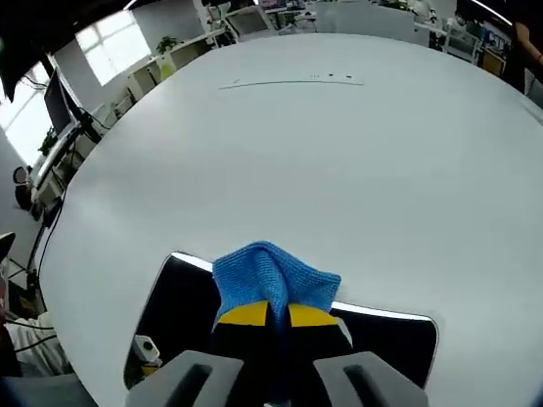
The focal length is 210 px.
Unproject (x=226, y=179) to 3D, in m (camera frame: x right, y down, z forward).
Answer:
(-0.048, -0.026, 0.215)

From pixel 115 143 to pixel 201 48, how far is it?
153.06 inches

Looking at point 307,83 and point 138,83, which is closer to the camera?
point 307,83

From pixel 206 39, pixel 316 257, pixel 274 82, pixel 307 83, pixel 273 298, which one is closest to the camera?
pixel 273 298

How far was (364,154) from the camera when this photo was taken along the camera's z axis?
0.642ft

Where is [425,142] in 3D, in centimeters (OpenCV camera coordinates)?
(18.5, -7.6, 18.9)

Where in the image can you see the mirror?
(177, 311)

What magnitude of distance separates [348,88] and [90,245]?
0.477 m

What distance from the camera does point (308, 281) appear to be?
3.97 inches

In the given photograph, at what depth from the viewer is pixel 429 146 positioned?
185 mm

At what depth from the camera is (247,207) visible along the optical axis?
18.7 cm

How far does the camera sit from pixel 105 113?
2.831m

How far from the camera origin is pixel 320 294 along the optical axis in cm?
10.4

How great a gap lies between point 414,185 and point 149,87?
15.233 ft

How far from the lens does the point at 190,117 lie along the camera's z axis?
33.6cm

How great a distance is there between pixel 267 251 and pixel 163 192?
0.608 feet

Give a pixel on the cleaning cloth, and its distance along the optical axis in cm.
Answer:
(273, 277), 10.0 cm

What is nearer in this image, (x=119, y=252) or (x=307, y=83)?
(x=119, y=252)

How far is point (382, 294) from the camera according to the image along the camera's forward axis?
118 mm
